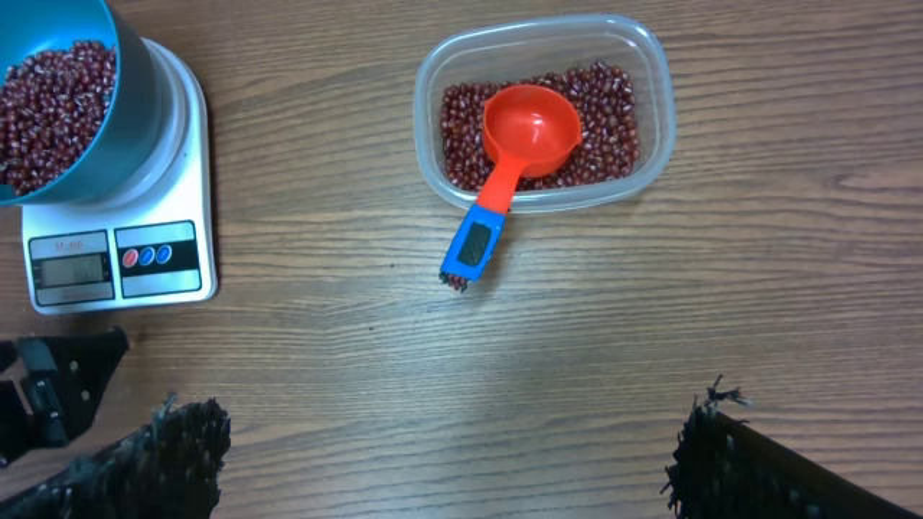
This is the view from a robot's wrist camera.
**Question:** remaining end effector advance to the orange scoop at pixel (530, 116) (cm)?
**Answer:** 27.3

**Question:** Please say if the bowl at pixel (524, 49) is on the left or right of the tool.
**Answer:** right

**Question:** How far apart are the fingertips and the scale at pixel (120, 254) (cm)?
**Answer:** 38.3

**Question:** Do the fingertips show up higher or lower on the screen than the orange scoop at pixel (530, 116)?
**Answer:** lower

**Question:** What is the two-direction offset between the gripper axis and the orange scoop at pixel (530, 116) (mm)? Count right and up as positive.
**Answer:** (49, 25)

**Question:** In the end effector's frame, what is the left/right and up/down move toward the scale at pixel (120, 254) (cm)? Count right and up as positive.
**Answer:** (-26.8, -7.9)

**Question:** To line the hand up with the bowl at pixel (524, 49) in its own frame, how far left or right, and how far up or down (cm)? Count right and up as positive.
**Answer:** (4.2, 6.8)

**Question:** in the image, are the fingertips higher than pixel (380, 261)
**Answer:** no

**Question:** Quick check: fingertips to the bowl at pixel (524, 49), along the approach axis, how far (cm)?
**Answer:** 26.7

